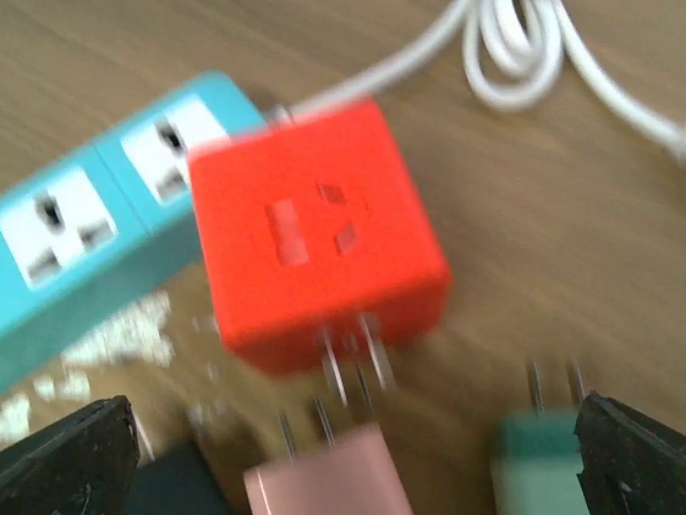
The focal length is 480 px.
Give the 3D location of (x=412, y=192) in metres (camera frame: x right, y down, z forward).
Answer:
(0.018, -0.017, 0.124)

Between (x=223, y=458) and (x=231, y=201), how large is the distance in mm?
88

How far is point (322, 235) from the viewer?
0.120m

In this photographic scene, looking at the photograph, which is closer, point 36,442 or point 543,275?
point 36,442

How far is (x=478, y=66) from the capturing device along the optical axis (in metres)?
0.207

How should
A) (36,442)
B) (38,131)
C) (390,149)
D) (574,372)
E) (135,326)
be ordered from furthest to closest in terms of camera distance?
(38,131), (135,326), (574,372), (390,149), (36,442)

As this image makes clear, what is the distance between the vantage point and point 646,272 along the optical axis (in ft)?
0.556

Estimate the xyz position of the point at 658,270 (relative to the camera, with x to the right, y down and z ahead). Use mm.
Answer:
(114, 5, 169)

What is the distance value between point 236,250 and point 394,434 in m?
0.082

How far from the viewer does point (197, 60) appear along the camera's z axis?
0.231 meters

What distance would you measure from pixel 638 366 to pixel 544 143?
9.3 cm

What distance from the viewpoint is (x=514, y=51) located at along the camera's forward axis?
195 mm

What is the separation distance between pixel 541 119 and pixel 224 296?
0.509 ft

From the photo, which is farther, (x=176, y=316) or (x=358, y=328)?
(x=176, y=316)

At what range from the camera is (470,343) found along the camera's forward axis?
0.166 m

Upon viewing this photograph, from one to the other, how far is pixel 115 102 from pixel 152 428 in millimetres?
151

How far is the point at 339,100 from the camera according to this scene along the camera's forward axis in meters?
0.199

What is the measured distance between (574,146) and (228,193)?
0.471 ft

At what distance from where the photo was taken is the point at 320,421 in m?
0.160

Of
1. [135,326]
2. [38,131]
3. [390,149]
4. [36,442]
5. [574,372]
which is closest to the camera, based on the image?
[36,442]

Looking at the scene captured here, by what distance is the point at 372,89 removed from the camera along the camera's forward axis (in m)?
0.203

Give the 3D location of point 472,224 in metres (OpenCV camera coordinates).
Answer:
(0.050, -0.013, 0.183)

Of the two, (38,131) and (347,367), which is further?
(38,131)
